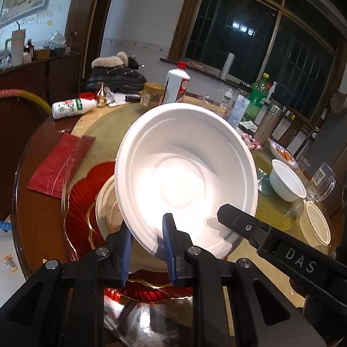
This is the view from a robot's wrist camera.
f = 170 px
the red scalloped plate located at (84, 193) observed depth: 7.1 inches
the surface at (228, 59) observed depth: 52.2 inches
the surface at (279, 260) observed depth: 2.9 inches
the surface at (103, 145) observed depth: 14.3 inches
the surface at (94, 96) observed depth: 18.9 inches
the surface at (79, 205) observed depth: 6.6 inches
